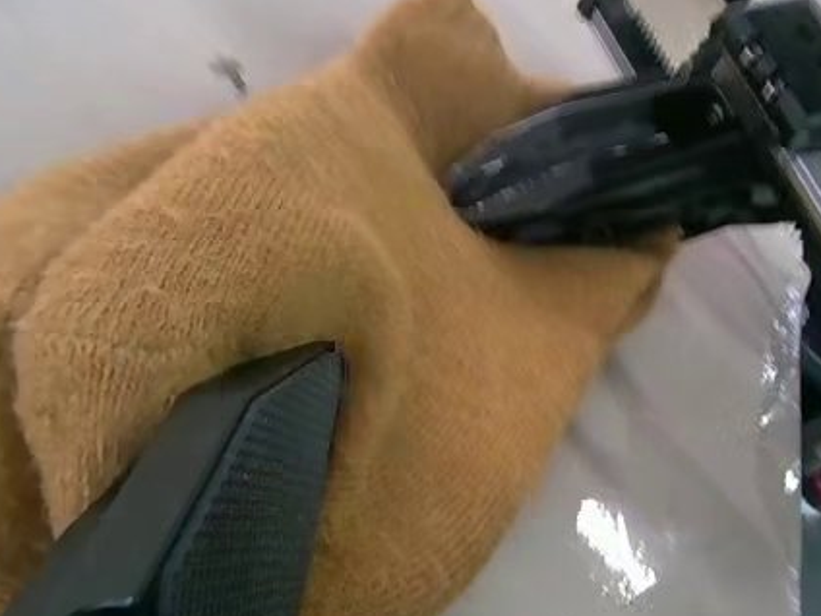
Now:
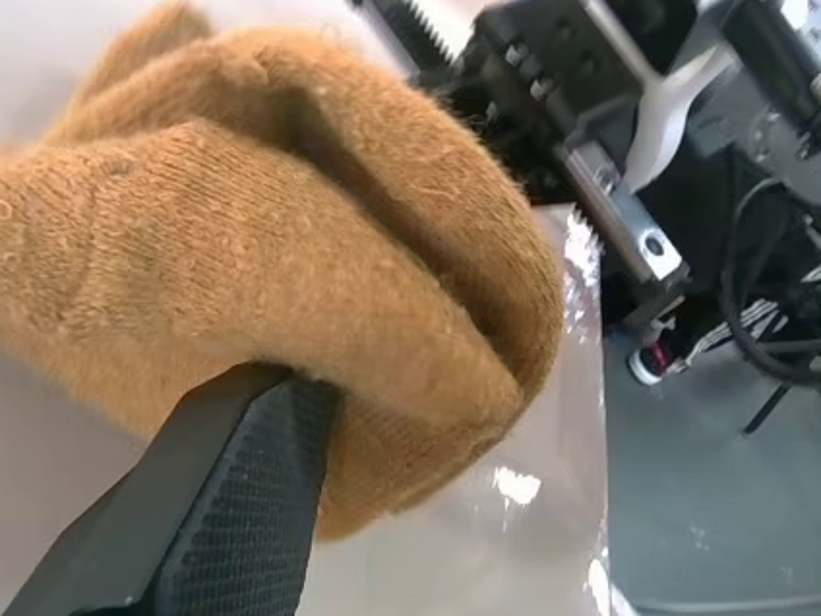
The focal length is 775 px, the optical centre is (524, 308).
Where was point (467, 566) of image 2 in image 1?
[656, 565]
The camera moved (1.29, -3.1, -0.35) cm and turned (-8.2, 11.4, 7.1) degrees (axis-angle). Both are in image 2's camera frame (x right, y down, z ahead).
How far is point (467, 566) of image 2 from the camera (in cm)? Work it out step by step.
Same point in image 1: (656, 565)
Lens distortion: small
Without the rotation = (656, 565) rotated by (8.2, -11.4, -7.1) degrees = (521, 436)
Shift in y = 436 − 566 = -130 px
Pixels from centre = 436 − 308 = 128 px
Depth = (focal length × move down − pixels from centre × move ahead) / shift = (775 × (-3.1) − 128 × (-0.35)) / (-130) = (-2402.5 − (-44.8)) / (-130) = -2357.7 / (-130) = 18.1 cm
